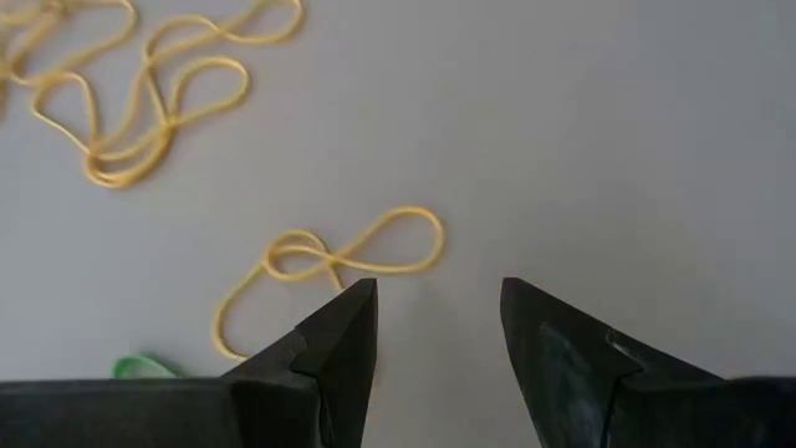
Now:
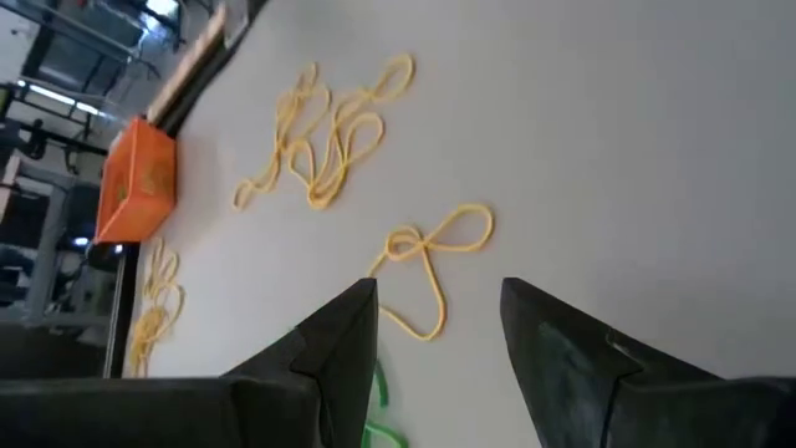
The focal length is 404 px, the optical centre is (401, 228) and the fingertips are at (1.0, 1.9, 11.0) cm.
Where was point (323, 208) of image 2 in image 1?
[122, 187]
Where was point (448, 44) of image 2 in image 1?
out of view
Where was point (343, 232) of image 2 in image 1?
[168, 230]
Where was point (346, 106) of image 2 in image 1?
[172, 37]
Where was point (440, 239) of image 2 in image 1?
[360, 254]
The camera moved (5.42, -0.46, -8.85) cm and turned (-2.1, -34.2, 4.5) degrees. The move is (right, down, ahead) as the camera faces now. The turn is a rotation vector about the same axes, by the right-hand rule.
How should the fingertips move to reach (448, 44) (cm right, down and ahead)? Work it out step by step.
In image 1: out of view, so can't triangulate
Estimated depth ≈ 26.5 cm
Right of the camera = (x − centre x) × depth / focal length = (448 − 401) × 26.5 / 404 = 3.1 cm
Down from the camera = (y − centre y) × depth / focal length = (44 − 228) × 26.5 / 404 = -12.1 cm
From the fingertips = (right, down, depth) − fingertips = (3.1, -12.1, 26.5) − (1.0, 1.9, 11.0) = (2.1, -14.0, 15.5) cm
If I closed now, would that point be between the fingertips? no
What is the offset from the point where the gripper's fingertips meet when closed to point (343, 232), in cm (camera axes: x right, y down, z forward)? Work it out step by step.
In image 1: (168, 230)
Lens distortion: small
Without the rotation = (168, 230) rotated by (2.1, 34.2, -4.5) degrees = (431, 222)
Shift in x = 431 − 343 = 88 px
Pixels from centre = 431 − 401 = 30 px
Depth = (focal length × move right − pixels from centre × move ahead) / shift = (404 × 5.42 − 30 × (-8.85)) / 88 = (2189.68 − (-265.5)) / 88 = 2455.18 / 88 = 27.9 cm
Right of the camera = (x − centre x) × depth / focal length = (343 − 401) × 27.9 / 404 = -4.0 cm
Down from the camera = (y − centre y) × depth / focal length = (232 − 228) × 27.9 / 404 = 0.3 cm
From the fingertips = (right, down, depth) − fingertips = (-4.0, 0.3, 27.9) − (1.0, 1.9, 11.0) = (-5.0, -1.6, 16.9) cm
If I closed now, would that point be between the fingertips? no
